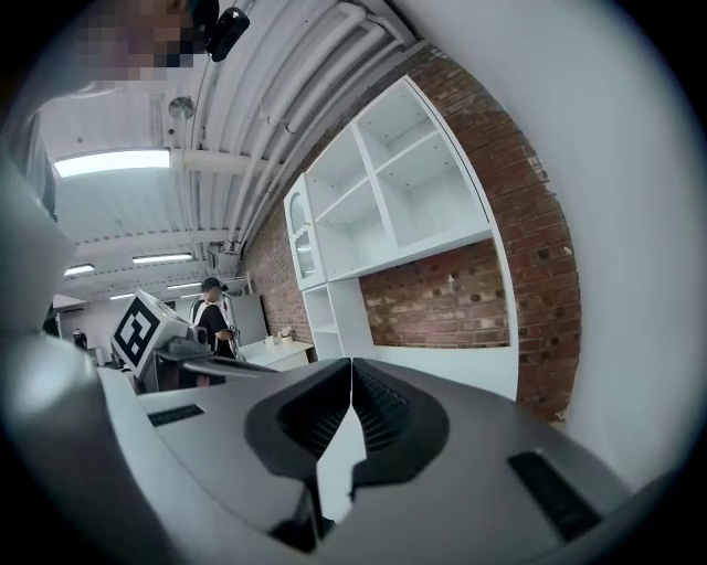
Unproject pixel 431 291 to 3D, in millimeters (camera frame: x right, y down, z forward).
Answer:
(379, 57, 767)

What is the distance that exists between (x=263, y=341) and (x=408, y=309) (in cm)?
219.7

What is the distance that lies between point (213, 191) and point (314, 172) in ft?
6.73

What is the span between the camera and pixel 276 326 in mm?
2379

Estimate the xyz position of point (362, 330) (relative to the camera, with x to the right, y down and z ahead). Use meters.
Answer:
(0.053, 0.281, 0.905)

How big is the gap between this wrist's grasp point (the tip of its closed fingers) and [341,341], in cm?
73.6

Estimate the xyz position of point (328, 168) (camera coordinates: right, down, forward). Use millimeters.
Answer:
(-140, -633, 835)

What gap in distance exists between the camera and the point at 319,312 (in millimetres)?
1034

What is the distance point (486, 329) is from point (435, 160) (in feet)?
2.35

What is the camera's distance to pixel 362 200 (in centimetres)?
71.8

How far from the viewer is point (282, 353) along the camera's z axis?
1467 millimetres

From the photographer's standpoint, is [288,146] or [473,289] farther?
[288,146]

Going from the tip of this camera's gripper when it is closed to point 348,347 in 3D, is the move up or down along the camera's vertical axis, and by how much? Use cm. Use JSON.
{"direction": "down", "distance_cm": 28.8}

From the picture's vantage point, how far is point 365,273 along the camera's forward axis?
2.643 ft

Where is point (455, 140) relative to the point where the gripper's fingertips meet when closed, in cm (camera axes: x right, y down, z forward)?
(29.2, -44.3, 23.4)

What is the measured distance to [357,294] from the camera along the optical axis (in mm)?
935

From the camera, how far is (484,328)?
0.61m

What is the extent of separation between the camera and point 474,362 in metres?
0.57

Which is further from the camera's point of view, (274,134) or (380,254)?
(274,134)

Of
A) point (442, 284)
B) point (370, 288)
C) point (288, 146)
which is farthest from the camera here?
point (288, 146)

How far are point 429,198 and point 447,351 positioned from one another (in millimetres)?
679

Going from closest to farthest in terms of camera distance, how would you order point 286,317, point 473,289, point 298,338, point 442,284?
point 473,289, point 442,284, point 298,338, point 286,317

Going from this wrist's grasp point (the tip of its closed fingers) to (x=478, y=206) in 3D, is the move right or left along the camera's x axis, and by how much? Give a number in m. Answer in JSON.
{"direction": "right", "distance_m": 0.324}

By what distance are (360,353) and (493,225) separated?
31.82 inches

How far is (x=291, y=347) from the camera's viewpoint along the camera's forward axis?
5.442ft

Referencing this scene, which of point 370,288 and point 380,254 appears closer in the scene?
point 380,254

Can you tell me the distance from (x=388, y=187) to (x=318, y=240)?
0.42 m
